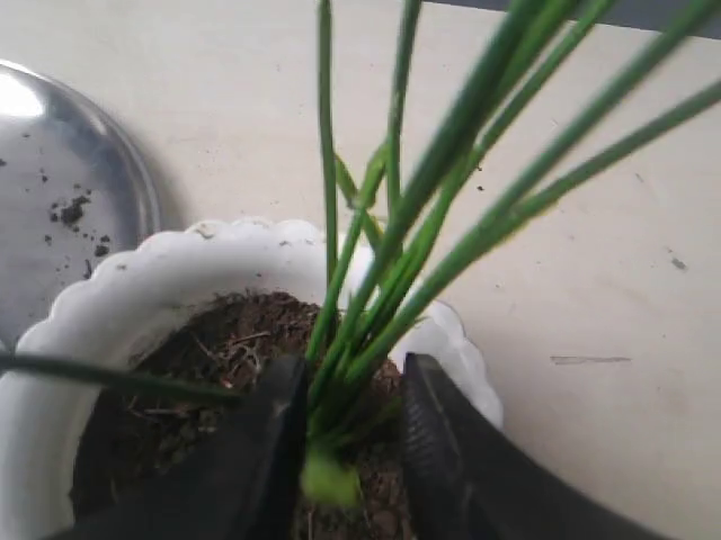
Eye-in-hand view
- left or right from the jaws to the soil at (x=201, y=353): Left.
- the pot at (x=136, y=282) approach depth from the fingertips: 0.038 m.
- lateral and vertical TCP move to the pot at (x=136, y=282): Left 0.060 m, then up 0.009 m.
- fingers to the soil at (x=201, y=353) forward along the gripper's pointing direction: 0.043 m.
